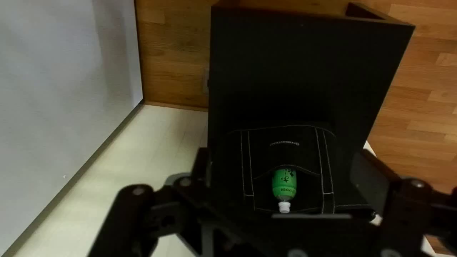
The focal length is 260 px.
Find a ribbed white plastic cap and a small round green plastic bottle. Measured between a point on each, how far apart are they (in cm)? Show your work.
Ribbed white plastic cap: pixel (284, 205), depth ≈ 66.7 cm
Small round green plastic bottle: pixel (284, 176), depth ≈ 69.3 cm
Difference across the image ≈ 7.1 cm
Depth difference = 69.3 − 66.7 = 2.6 cm
Total distance = √(difference across the image² + depth difference²) = √(7.1² + 2.6²) = 7.6 cm
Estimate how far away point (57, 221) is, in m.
0.796
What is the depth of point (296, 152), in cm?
71.3
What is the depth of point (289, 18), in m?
0.698
